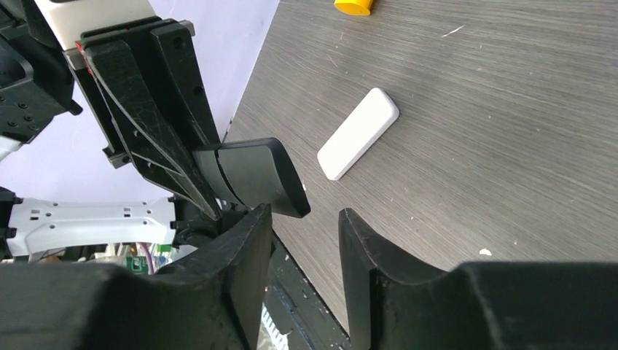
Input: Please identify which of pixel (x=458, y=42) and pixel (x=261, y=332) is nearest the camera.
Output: Pixel (x=458, y=42) sits closer.
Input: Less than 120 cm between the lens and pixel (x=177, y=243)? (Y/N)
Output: Y
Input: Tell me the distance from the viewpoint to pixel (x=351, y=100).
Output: About 45.5 cm from the camera.
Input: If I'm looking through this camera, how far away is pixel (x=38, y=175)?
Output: The camera is 65.3 cm from pixel (x=38, y=175).
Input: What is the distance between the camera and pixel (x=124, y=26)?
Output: 19.2 cm.
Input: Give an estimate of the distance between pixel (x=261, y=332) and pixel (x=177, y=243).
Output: My estimate is 20.5 cm.
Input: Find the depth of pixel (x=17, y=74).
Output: Somewhere near 24.0 cm.
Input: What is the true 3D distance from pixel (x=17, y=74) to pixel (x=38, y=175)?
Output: The distance is about 54.3 cm.
